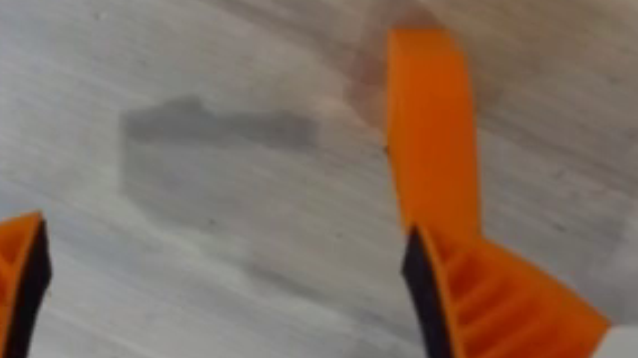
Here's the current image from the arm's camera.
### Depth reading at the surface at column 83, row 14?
11.6 inches

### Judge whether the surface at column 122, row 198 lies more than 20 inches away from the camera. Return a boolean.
false

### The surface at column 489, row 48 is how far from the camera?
11.7 inches

